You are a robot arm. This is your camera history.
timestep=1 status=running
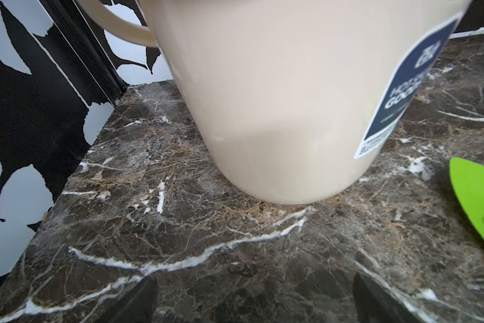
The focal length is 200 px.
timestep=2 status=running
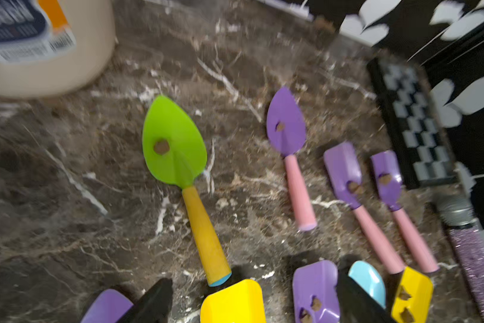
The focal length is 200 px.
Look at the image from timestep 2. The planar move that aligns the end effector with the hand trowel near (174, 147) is 9.7 centimeters to the left and 0.1 centimeters up.
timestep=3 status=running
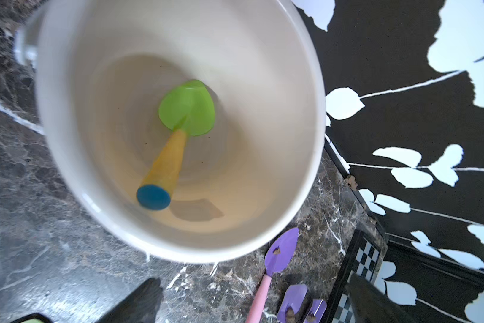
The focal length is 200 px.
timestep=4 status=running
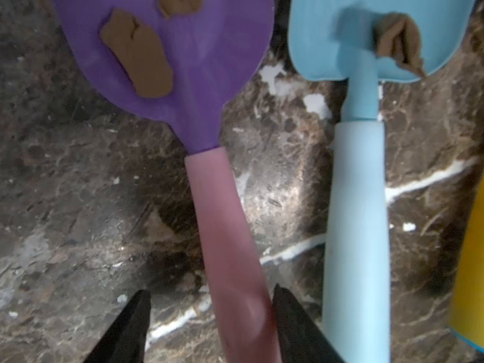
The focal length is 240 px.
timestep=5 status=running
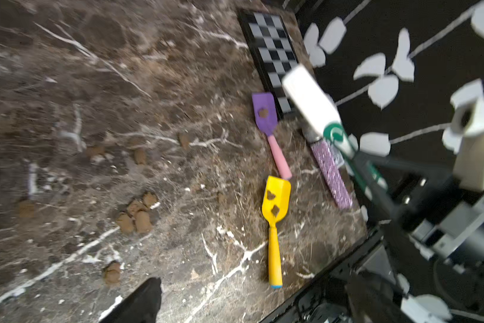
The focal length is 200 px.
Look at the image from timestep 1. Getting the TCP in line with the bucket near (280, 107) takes 1.3 centimeters to the right and 7.1 centimeters up.
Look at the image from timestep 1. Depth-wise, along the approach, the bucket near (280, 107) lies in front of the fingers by 3.4 centimeters.
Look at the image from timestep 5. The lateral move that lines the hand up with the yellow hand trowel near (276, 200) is 5.3 centimeters to the right.
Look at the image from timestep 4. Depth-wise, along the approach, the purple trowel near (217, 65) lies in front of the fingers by 3.7 centimeters.
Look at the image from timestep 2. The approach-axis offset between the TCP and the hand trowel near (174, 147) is 17.4 centimeters.
